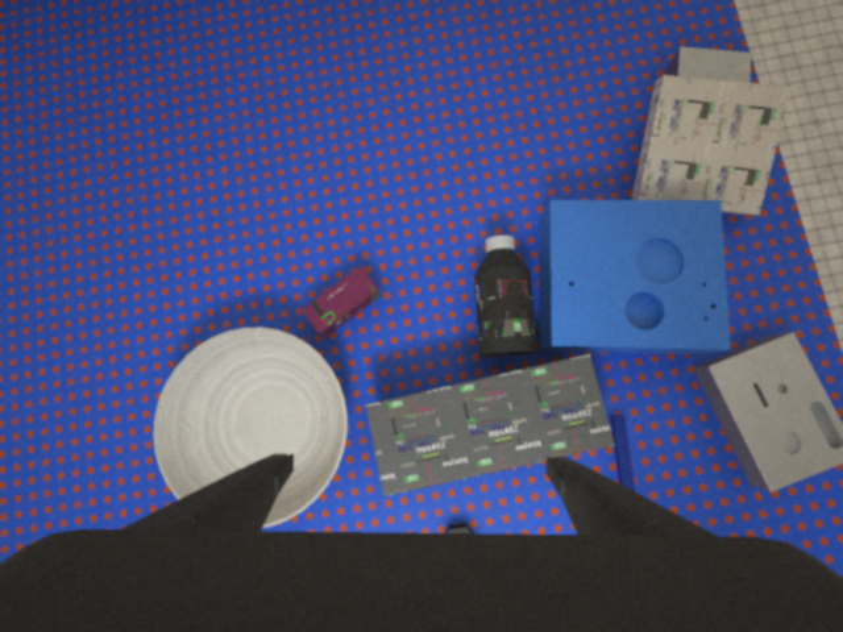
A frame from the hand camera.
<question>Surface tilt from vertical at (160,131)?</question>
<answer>~90°.</answer>
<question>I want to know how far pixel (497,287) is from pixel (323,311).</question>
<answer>~18.2 cm.</answer>
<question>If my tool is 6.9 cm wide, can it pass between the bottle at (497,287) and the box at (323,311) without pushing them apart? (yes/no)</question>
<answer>Yes.</answer>
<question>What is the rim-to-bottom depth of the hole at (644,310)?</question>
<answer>~1.5 cm.</answer>
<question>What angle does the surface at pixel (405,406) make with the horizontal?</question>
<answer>~0°.</answer>
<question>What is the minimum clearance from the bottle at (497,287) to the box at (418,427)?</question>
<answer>~1.3 cm.</answer>
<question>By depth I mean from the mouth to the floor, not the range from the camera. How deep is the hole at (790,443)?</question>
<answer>~0.4 cm.</answer>
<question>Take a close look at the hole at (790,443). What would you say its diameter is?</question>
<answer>~2.0 cm.</answer>
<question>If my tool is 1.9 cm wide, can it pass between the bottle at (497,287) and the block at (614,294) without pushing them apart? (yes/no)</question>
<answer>No.</answer>
